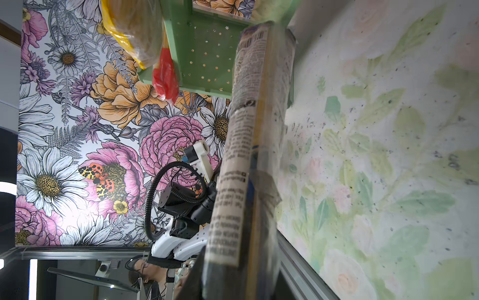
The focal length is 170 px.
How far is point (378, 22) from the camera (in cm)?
22.0
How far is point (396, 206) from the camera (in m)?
0.179
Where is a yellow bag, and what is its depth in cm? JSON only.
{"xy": [132, 18], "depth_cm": 15.6}
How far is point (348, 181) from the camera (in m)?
0.240
